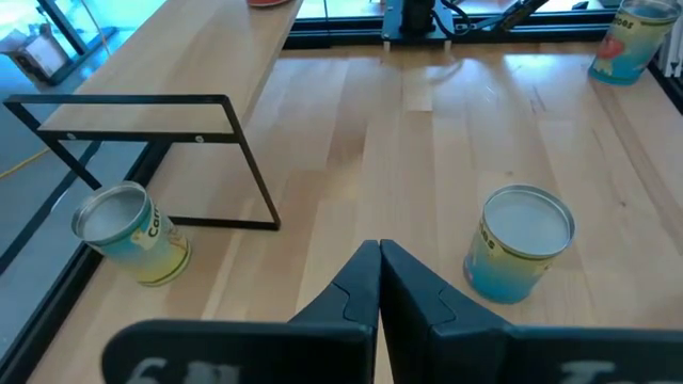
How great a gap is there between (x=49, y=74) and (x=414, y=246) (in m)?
2.971

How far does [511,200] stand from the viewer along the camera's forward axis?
288 mm

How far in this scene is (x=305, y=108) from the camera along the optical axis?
0.539 meters

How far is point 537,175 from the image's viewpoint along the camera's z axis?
419mm

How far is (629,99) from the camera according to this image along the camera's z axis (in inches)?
19.24

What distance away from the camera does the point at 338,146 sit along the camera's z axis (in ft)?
1.575

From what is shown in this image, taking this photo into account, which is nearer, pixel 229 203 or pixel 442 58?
pixel 229 203

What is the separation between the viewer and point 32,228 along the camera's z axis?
1.512 meters

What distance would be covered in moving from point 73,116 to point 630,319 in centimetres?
54.8

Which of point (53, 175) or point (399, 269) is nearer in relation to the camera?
point (399, 269)

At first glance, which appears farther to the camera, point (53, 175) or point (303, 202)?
point (53, 175)

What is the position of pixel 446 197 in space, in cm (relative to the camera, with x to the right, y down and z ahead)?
(12.1, 0.3, 41.0)

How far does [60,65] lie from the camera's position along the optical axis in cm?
238.4

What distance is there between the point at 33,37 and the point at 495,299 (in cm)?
309.6

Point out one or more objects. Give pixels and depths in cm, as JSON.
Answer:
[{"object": "yellowish can", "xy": [129, 235], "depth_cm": 30.8}]

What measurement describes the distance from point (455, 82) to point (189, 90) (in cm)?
39.7

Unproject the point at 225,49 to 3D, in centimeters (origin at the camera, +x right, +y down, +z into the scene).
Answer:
(-13.1, -16.1, 37.9)

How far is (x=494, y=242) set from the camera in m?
0.271
